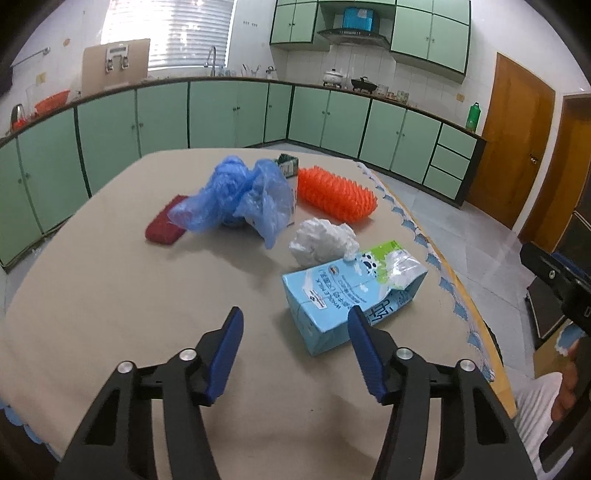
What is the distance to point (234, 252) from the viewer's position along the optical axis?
0.209 metres

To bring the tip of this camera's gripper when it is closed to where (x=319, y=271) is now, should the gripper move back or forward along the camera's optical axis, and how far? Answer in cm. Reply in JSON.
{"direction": "forward", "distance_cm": 2.5}

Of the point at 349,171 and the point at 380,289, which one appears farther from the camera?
the point at 349,171

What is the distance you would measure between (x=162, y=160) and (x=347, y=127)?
2.134 meters

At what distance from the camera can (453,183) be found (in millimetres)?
1690

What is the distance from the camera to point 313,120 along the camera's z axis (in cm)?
220.1

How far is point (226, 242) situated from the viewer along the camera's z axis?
8.62 inches

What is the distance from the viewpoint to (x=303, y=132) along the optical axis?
2.348 metres

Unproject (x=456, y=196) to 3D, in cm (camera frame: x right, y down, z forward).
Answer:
(154.8, -52.6, 173.1)

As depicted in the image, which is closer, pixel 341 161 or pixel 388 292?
pixel 388 292

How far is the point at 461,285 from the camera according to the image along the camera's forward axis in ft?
0.754

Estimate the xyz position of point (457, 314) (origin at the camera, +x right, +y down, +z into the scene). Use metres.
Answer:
(0.161, 0.063, 0.176)

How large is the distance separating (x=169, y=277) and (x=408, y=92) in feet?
9.232

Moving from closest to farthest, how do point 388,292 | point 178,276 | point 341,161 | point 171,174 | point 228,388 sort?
point 228,388
point 388,292
point 178,276
point 171,174
point 341,161

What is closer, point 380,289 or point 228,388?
point 228,388

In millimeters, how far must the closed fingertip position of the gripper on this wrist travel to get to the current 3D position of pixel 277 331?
33

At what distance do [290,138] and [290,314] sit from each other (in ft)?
8.859

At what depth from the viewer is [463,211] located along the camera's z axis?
177.1 cm

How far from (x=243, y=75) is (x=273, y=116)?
68.9cm

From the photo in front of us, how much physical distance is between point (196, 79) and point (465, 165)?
2379 mm

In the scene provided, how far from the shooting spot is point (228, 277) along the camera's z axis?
184 millimetres

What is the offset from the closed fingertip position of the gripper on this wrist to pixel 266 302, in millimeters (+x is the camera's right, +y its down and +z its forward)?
(-22, 4, 40)

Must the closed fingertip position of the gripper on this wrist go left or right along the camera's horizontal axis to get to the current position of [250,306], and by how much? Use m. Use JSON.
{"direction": "left", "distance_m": 0.034}

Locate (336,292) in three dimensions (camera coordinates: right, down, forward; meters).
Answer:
(0.026, 0.027, 0.143)

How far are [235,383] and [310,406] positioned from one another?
1.88 inches

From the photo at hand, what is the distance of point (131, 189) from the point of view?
0.290 meters

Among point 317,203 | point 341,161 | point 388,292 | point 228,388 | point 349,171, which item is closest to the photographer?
point 228,388
